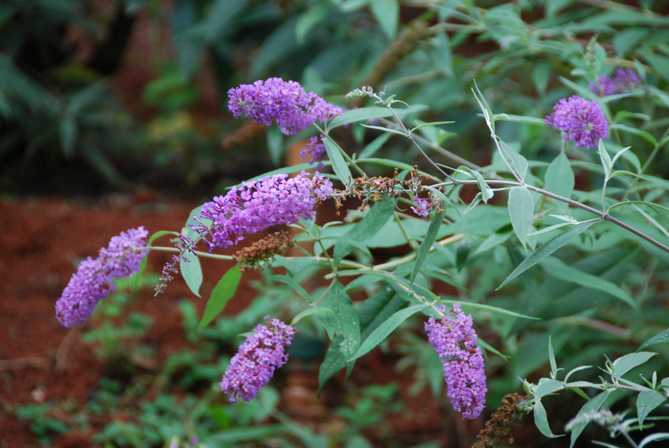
Any idea how far the drooping flower cluster at (250, 213) is from the green leaf at (547, 250)? In mm, please. No need to be exact. Use a full sentence.
Answer: As the crow flies, the drooping flower cluster at (250, 213) to the green leaf at (547, 250) is 257 millimeters.
How far is the drooping flower cluster at (250, 213) from where the picture was taken? In mm, please. No need to be exact. Use a full sentence.
Answer: The distance from the camera to the drooping flower cluster at (250, 213) is 703 millimeters.
Are the camera and the green leaf at (547, 250) separated by more than 1100 millimeters?
Answer: No
Report the depth value at the surface at (496, 221). In mm, please. No need to be exact. Tell me briefly.
Answer: The surface at (496, 221) sits 860 millimeters from the camera.
I'd like the distance from the camera to the surface at (281, 88). In mm, please. No need to be exact. Tell me briefly.
Answer: The surface at (281, 88) is at a depth of 773 millimeters.
Depth to the surface at (298, 118), please. In mm, please. No need to be exact. Use a full sentence.
Answer: The z-distance from the camera to the surface at (298, 118) is 792 millimeters.
Guess how far the surface at (258, 207) is from the lens. In mm, please. No need to be exact. Use a full sentence.
Answer: The surface at (258, 207) lies at roughly 702 millimeters from the camera.
